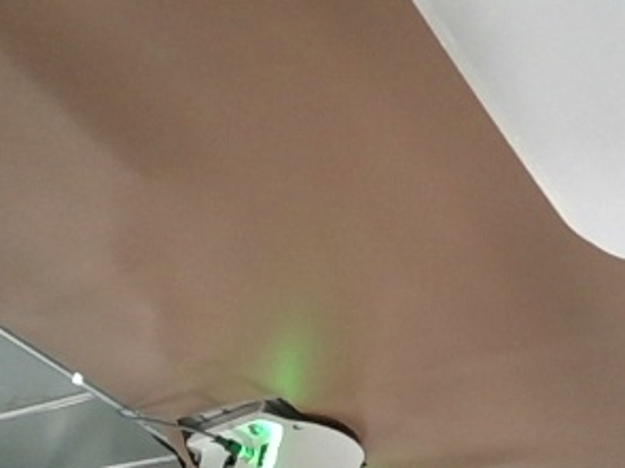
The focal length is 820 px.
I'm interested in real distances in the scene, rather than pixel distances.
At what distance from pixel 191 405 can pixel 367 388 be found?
217 millimetres

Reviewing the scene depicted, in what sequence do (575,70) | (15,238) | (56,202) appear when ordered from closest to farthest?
(575,70) → (56,202) → (15,238)

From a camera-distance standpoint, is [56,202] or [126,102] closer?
[126,102]

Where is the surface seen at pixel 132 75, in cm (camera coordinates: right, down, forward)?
(-12.1, -10.7, 56.0)

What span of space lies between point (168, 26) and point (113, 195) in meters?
0.183

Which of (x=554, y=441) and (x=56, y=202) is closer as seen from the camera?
(x=56, y=202)

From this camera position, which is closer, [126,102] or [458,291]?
[126,102]

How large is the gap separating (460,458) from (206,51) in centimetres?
60.6

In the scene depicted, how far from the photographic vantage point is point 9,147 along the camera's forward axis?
25.04 inches

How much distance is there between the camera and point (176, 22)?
20.55 inches

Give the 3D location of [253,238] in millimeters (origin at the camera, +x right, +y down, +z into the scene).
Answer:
(-49, 4, 678)

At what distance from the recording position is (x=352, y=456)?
0.937m

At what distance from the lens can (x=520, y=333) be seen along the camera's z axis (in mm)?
731

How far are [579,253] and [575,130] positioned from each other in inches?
12.08

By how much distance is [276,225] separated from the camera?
66.2 cm

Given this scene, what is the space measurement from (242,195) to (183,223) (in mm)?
67

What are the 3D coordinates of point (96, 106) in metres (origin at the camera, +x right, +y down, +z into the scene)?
(-0.153, -0.090, 0.588)

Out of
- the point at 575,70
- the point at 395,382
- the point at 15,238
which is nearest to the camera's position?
the point at 575,70

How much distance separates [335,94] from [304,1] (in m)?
0.072

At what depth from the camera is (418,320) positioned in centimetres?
73.6

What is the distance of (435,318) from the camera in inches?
28.69

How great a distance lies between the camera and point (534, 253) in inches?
25.25

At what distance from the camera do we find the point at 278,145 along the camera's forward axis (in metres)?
0.590
